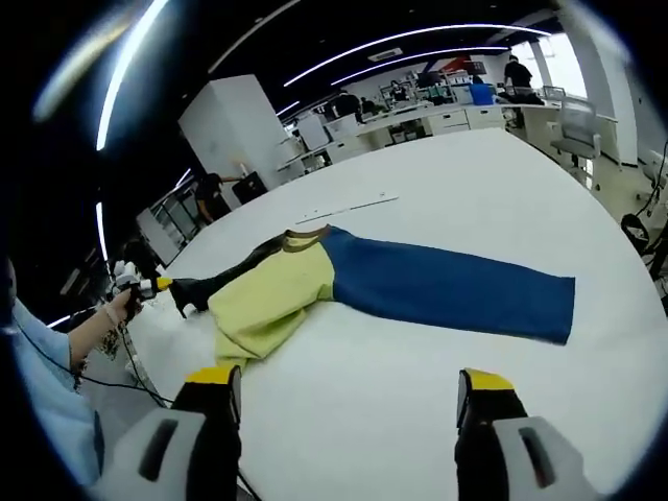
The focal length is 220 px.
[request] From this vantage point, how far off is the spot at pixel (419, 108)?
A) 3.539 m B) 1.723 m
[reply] A
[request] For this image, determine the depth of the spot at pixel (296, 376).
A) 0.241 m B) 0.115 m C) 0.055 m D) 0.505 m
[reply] A
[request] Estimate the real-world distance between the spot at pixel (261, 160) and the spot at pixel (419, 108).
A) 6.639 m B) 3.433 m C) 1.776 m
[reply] B
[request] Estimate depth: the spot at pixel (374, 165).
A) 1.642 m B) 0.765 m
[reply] B
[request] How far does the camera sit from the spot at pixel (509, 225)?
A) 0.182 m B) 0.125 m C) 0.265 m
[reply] C
